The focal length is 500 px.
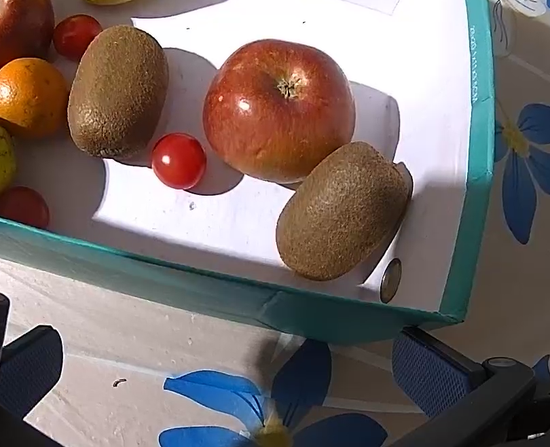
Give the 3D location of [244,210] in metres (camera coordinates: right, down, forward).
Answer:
(-0.015, -0.006, 0.249)

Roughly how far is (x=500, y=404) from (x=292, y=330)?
0.493 ft

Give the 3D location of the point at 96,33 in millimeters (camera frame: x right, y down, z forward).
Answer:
(-94, -102, 247)

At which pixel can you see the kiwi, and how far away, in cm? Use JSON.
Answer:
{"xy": [341, 211], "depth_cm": 20.4}

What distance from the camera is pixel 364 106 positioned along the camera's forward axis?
10.82 inches

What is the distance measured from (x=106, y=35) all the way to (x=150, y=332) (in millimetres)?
145

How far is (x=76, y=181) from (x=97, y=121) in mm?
41

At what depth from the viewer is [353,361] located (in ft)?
0.777

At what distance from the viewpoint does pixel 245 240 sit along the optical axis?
245 mm

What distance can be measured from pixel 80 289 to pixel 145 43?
0.123 metres

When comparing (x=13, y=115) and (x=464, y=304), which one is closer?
(x=464, y=304)

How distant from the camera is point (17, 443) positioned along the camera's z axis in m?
0.060

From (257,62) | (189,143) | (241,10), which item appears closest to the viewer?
(257,62)

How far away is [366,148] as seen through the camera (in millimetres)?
207

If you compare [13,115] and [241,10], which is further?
[241,10]

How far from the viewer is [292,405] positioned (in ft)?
0.746

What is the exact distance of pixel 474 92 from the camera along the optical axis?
6.60 inches

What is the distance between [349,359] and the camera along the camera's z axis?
237mm
